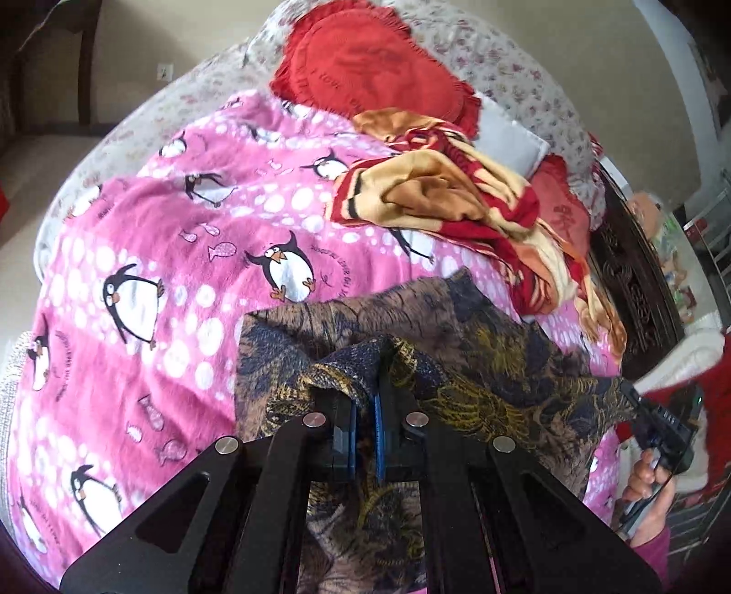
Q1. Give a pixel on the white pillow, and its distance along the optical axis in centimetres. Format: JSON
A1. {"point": [511, 137], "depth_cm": 53.8}

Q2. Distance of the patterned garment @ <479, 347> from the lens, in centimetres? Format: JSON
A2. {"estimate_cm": 21.1}

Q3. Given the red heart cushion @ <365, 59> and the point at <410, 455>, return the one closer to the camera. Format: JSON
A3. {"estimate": "point at <410, 455>"}

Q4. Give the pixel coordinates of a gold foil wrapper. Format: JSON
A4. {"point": null}

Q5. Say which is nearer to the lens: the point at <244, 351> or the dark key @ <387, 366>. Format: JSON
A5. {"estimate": null}

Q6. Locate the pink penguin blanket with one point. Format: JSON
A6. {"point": [182, 256]}

